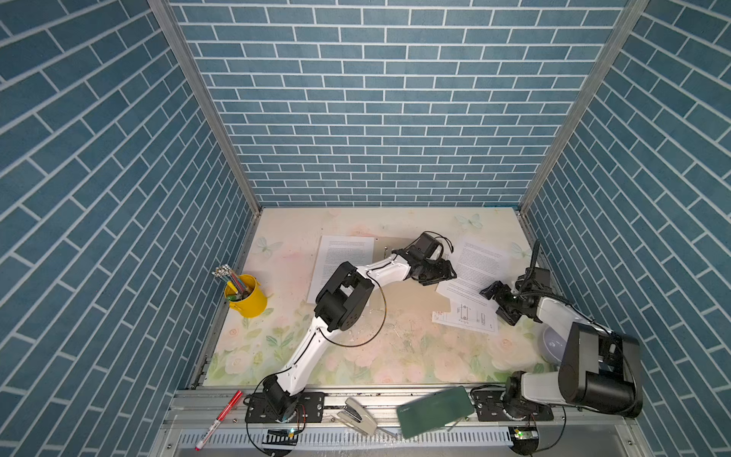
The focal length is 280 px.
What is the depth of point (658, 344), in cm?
66.5
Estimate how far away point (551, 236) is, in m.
1.095
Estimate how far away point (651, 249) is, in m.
0.686
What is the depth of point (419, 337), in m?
0.879
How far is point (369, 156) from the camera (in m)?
1.078
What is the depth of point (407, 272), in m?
0.763
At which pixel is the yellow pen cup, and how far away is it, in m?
(244, 293), 0.839 m
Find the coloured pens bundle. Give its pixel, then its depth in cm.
(225, 271), 82.8 cm
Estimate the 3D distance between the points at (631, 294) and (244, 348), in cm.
110.5
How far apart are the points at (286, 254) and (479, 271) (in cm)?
73.3
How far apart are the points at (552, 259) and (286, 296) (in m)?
1.003
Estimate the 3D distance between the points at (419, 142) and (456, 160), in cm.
18.0
